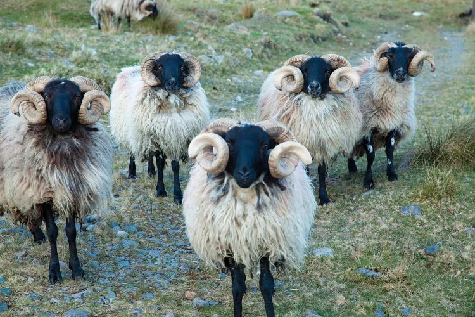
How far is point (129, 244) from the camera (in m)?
12.977
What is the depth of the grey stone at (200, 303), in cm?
1034.4
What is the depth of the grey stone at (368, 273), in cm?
1134.4
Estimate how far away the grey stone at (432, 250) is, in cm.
1233.6
